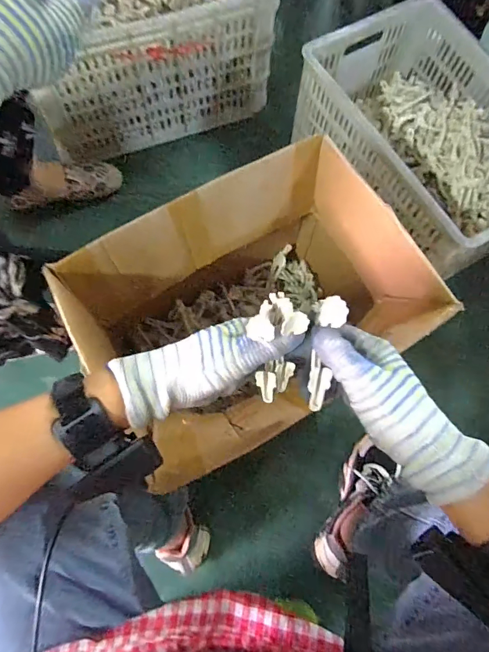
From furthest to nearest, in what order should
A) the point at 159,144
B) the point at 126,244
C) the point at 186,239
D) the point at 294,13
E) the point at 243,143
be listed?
the point at 294,13, the point at 243,143, the point at 159,144, the point at 186,239, the point at 126,244

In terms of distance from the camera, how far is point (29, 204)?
82.3 cm

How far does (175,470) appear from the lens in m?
0.397

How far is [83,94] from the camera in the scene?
0.788 meters

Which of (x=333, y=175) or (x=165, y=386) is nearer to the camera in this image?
(x=165, y=386)

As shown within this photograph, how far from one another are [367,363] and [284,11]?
4.286ft

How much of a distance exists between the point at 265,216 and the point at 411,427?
0.399 meters

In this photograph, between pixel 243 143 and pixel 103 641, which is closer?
pixel 103 641

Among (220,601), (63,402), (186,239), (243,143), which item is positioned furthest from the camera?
(243,143)

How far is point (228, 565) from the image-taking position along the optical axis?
749mm

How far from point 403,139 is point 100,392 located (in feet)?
2.505

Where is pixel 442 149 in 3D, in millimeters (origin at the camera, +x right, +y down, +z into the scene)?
(376, -334, 770)

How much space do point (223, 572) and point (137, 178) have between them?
85.3 cm

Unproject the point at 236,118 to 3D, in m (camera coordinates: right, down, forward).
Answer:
(-0.019, -0.507, 0.995)

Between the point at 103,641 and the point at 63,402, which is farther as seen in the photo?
the point at 103,641

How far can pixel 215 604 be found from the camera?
0.389 metres

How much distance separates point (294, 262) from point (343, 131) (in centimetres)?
25.2

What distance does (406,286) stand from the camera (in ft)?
1.682

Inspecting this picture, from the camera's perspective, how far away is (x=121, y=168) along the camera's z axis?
0.935 meters

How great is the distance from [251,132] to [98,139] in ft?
1.290

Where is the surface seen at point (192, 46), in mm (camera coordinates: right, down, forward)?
(-100, -536, 780)

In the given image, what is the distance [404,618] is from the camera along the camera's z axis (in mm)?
381

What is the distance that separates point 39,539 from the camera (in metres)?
0.324
